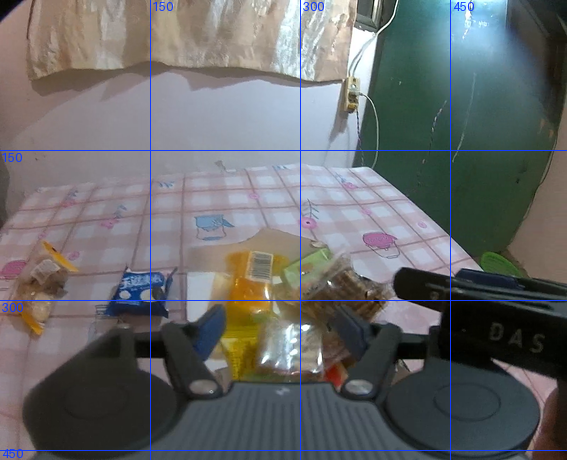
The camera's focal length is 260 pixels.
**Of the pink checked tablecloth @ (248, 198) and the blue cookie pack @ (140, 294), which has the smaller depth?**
blue cookie pack

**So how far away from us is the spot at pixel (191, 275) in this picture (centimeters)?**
29.3

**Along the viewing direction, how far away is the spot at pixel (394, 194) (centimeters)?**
53.6

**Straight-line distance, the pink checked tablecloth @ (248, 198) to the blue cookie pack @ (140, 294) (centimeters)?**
27.0

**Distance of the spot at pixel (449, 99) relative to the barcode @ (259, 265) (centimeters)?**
79.2

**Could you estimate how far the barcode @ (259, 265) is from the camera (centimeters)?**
25.7

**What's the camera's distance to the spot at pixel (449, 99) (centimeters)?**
59.6

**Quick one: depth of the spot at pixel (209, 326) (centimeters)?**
11.1

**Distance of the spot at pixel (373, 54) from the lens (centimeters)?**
85.6

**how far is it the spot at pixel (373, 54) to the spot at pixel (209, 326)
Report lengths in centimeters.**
121.2

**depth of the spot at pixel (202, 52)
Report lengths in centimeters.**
68.4

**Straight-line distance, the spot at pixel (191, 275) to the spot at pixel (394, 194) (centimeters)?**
45.1

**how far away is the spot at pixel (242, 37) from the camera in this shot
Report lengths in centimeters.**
68.1

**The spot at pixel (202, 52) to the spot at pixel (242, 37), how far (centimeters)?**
14.5

